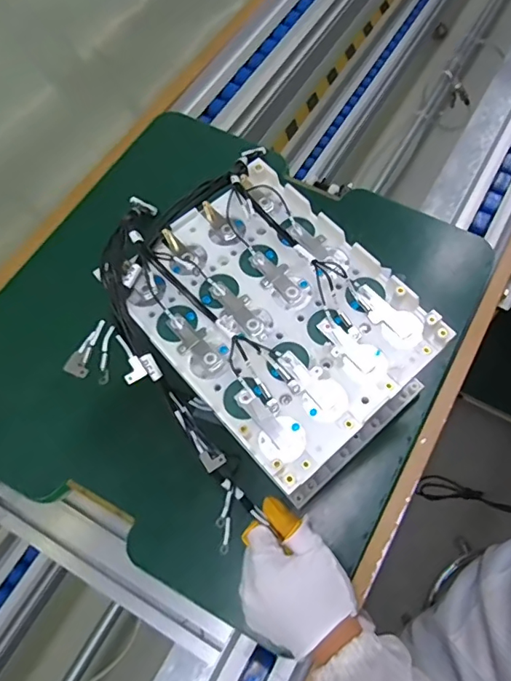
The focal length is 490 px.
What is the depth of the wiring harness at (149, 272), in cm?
42.1
